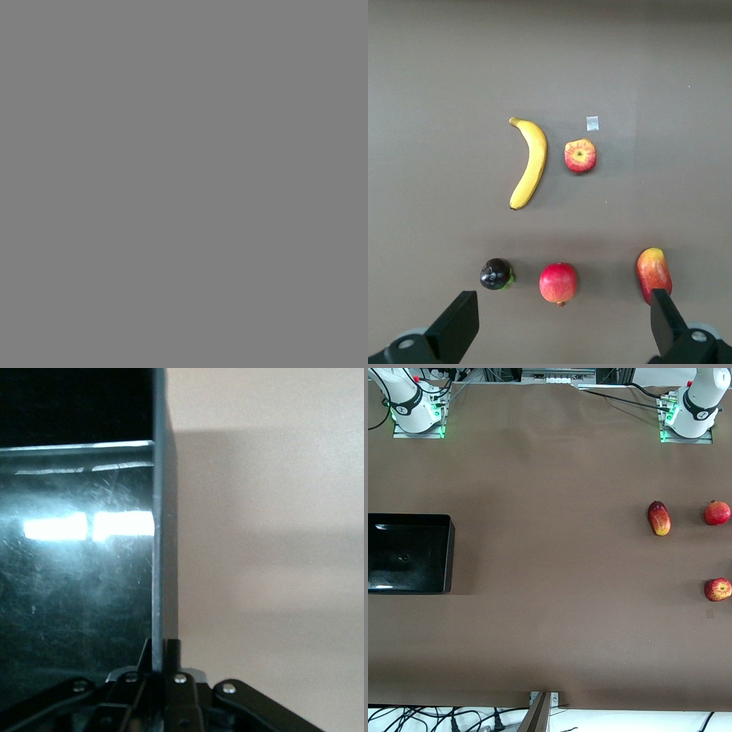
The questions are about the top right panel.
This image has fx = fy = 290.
fingertip-to-apple near [580, 156] displacement:
1 mm right, 82 mm up, 407 mm forward
